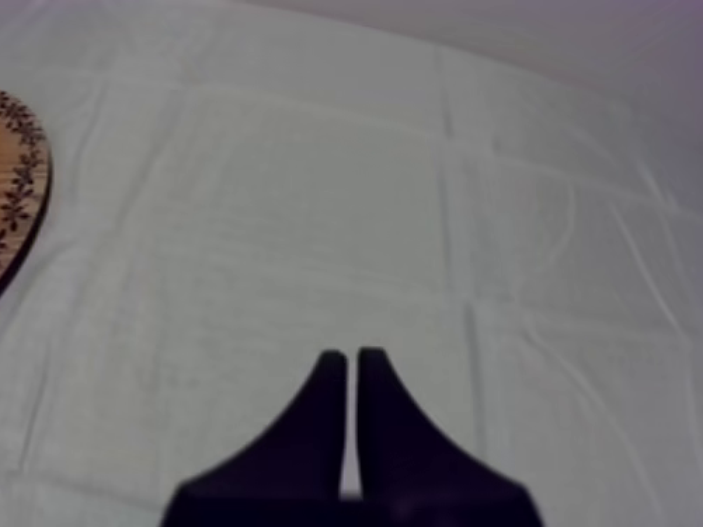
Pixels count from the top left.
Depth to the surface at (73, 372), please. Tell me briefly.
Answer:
About 0.264 meters from the camera.
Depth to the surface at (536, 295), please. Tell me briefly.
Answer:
About 0.368 meters from the camera.
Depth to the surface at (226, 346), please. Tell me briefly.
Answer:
About 0.295 meters from the camera.
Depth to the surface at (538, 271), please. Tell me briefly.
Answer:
About 0.385 meters from the camera.
